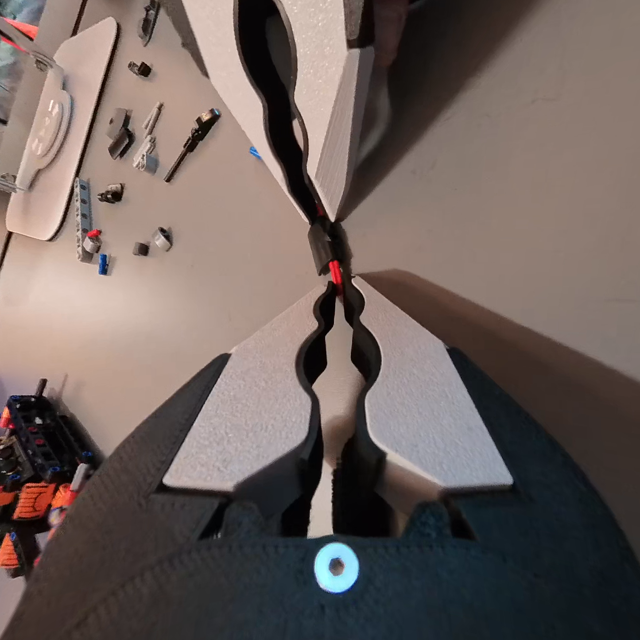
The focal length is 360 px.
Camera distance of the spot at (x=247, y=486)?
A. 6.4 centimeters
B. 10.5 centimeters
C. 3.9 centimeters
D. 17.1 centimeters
A.

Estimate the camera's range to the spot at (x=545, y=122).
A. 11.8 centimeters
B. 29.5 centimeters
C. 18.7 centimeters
A.

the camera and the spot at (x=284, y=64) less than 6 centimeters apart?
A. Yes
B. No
B.

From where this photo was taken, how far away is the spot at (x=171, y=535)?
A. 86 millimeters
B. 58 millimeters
B.

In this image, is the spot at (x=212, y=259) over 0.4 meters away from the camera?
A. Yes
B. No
B.

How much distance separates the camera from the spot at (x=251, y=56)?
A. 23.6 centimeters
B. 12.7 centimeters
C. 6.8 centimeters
B.

